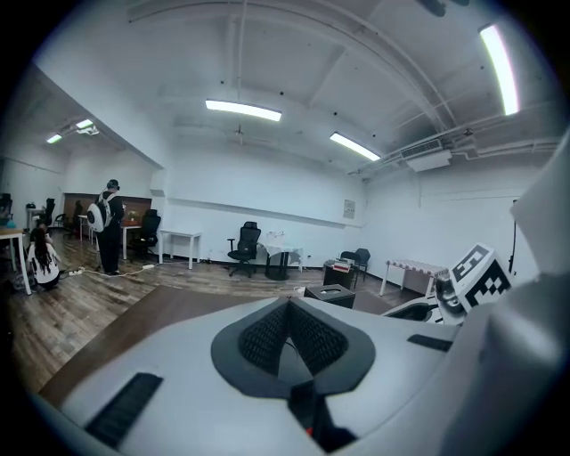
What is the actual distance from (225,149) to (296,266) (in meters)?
3.78

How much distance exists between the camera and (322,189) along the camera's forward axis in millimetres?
3853

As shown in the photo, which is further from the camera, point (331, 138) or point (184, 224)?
point (184, 224)

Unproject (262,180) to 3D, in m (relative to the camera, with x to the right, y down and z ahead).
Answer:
(-0.658, -1.283, 3.369)

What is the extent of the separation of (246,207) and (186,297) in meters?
3.03

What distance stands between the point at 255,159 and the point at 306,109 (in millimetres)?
1761

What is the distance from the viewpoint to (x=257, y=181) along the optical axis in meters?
3.34

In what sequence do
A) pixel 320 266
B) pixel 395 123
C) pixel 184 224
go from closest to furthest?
1. pixel 395 123
2. pixel 184 224
3. pixel 320 266

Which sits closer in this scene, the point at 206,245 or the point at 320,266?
the point at 206,245

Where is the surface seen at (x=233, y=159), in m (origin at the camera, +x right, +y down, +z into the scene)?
(-1.385, -1.797, 3.116)

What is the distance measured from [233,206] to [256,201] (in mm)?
601

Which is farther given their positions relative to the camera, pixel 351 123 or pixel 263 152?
pixel 263 152

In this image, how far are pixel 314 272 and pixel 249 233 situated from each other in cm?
213.3

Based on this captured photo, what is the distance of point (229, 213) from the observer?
3.25 metres

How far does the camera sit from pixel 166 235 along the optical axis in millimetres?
2778

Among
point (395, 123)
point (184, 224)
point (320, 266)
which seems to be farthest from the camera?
point (320, 266)

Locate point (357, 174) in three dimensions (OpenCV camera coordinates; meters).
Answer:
(2.248, -1.775, 3.859)

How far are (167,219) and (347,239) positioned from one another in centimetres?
531.9

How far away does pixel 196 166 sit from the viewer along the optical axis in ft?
9.39

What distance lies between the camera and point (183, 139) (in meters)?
2.66

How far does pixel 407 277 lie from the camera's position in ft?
8.69

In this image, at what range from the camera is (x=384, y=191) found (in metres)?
3.63

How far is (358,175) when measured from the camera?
4.12m
